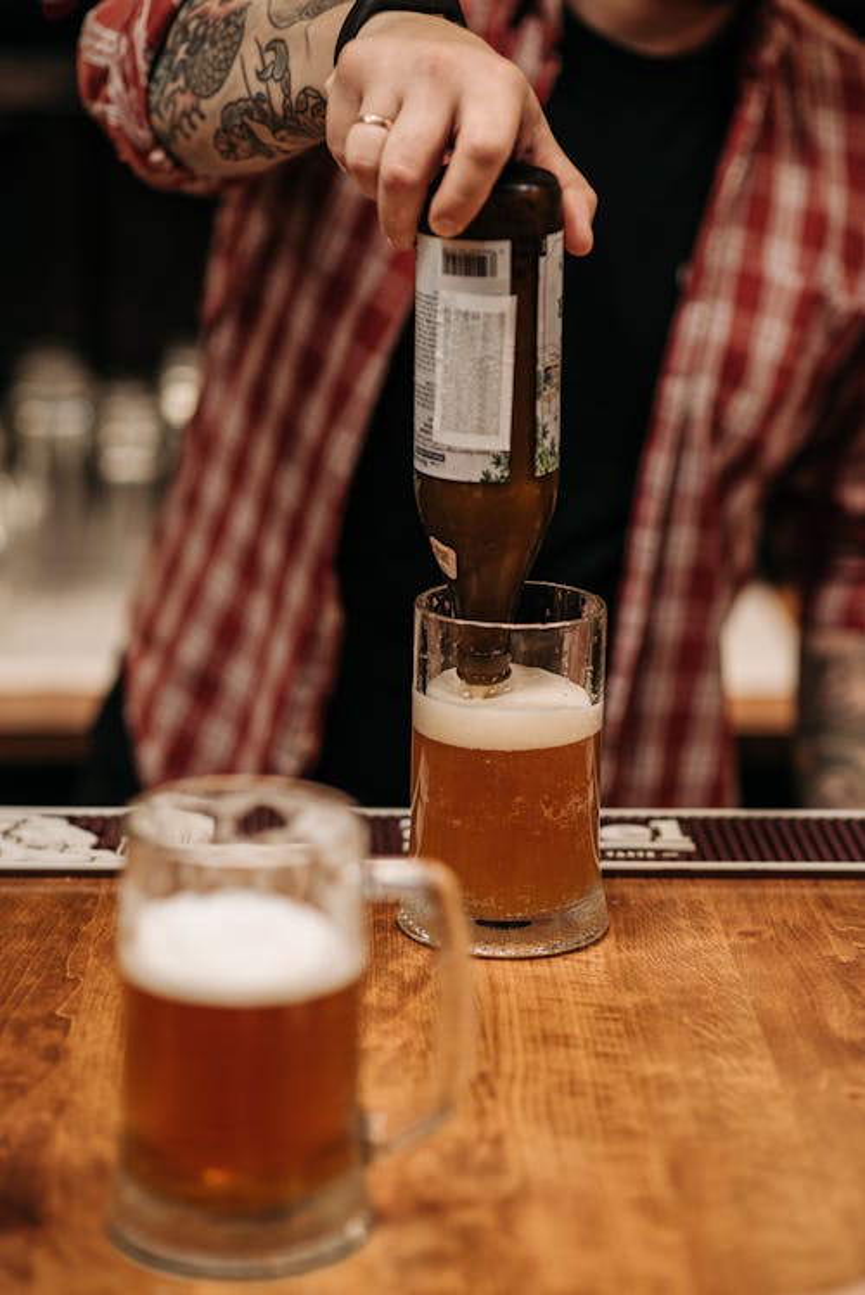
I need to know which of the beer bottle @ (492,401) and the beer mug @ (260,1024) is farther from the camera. The beer bottle
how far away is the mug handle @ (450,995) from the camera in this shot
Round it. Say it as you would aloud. One hundred three centimetres
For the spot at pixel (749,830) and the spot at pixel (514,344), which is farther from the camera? The spot at pixel (749,830)
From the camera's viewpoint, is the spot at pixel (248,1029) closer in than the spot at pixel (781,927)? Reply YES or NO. YES
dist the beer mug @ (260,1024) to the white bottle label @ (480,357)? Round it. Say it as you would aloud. Thirty-one centimetres
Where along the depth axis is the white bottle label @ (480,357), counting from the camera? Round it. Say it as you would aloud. One hundred sixteen centimetres
